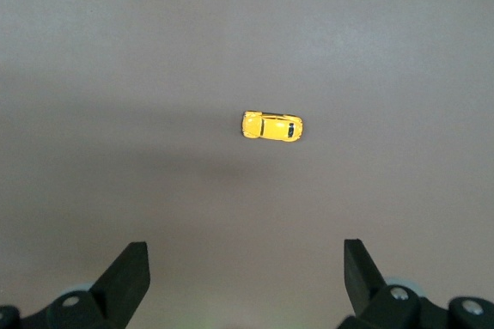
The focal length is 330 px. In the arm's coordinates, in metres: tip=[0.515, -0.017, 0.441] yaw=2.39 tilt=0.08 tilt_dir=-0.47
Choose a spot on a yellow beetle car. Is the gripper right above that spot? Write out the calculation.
Yellow beetle car: at (285, 127)
Going straight down, the gripper lands at: (278, 126)
Offset right in the image ≈ 0.013 m
Offset up in the image ≈ -0.002 m
Image right, in the arm's axes = (cos(yaw), sin(yaw)) = (cos(2.39), sin(2.39)) = (-0.731, 0.683)
Image up, in the arm's axes = (-sin(yaw), cos(yaw)) = (-0.683, -0.731)
Move = offset right × image right + offset up × image up = 0.013 × (-0.731, 0.683) + (-0.002) × (-0.683, -0.731) = (-0.008, 0.010) m
Goal = tip + move = (0.515, -0.017) + (-0.008, 0.010) = (0.507, -0.007) m
Distance to move = √((-0.008)² + 0.010²) = 0.013 m
Lined up (within 0.02 m)? 0.013 < 0.02, so yes
